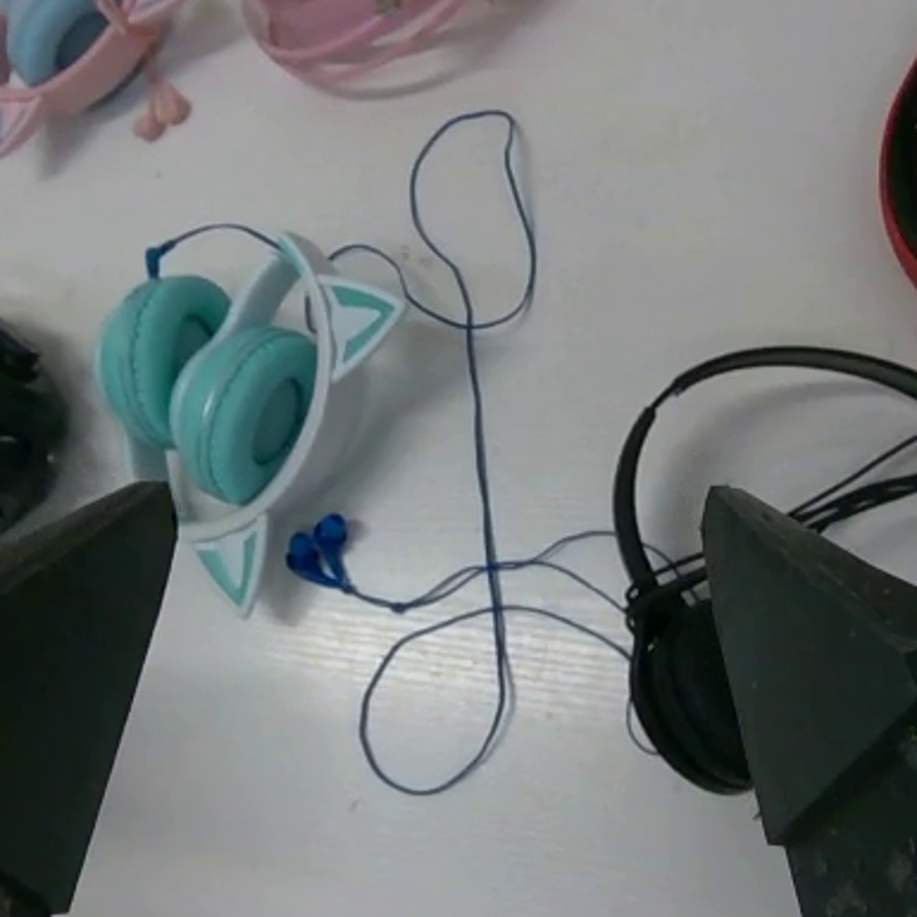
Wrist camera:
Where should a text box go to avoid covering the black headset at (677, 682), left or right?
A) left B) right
A)
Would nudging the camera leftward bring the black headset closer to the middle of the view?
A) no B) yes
A)
